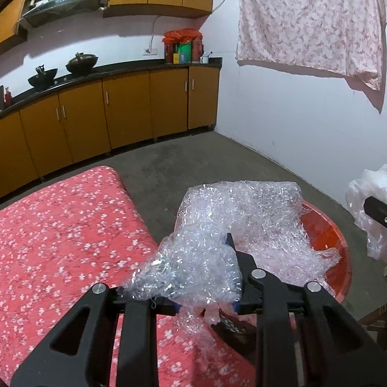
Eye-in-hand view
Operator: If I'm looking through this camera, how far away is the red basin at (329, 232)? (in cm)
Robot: 27.2 cm
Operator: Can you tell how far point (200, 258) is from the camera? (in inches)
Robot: 3.2 in
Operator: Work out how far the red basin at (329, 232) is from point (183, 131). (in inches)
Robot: 68.0 in
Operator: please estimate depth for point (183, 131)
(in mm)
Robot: 1803 mm
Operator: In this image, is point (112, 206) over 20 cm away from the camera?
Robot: yes
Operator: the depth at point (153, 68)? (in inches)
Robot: 49.8 in
